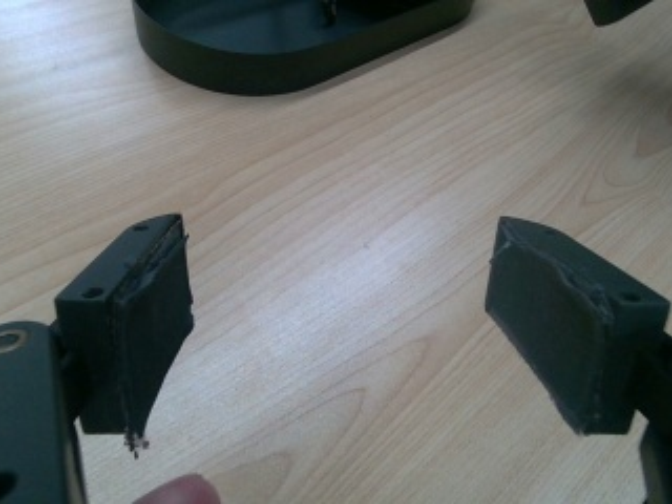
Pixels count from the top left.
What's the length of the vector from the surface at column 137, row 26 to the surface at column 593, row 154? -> Around 30.1 cm.
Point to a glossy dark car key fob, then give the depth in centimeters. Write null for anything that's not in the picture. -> null
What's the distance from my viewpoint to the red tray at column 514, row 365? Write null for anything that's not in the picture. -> null
